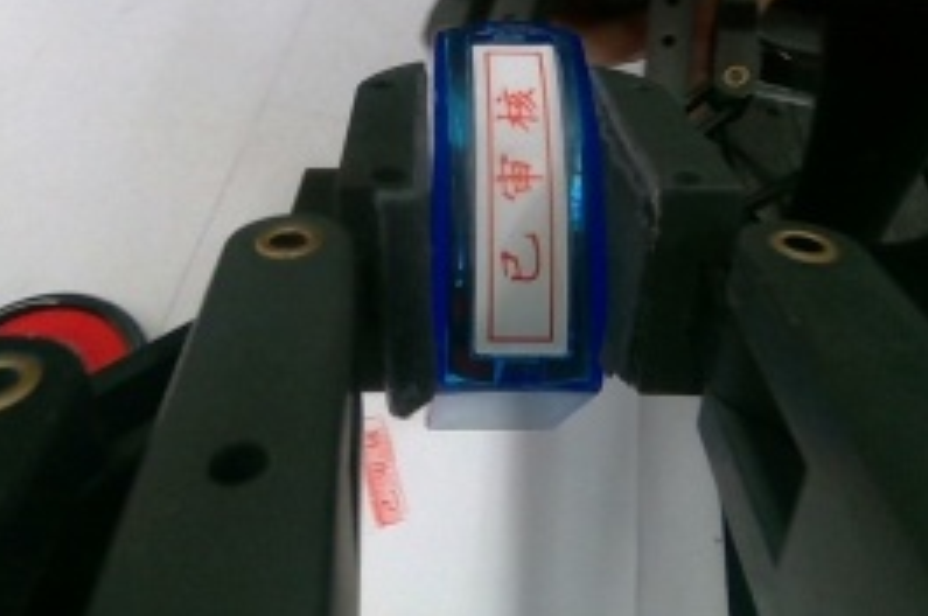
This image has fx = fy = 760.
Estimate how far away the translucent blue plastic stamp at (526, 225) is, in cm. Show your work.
Real size: about 2.0 cm
Edge pixels: (432, 225), (604, 225)
Size in the image = 604 - 432 = 172 px
Depth = focal length * real size / size in the image = 760 * 2.0 / 172 = 8.8 cm
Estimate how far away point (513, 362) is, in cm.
9.1
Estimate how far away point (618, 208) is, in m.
0.093
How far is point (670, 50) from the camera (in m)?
0.175
